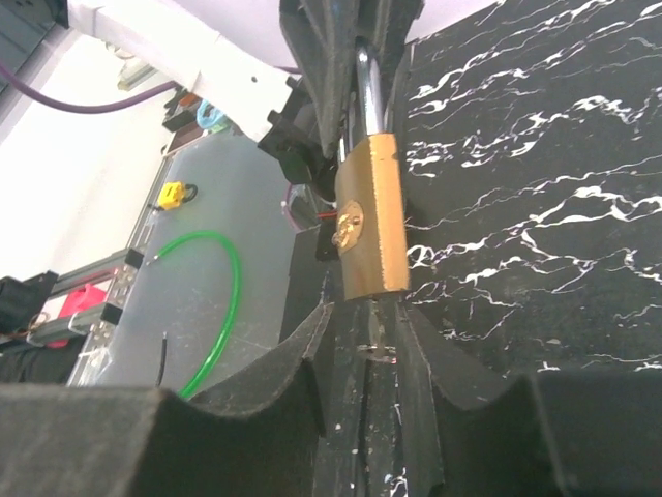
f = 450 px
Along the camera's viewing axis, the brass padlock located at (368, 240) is 139 mm out.
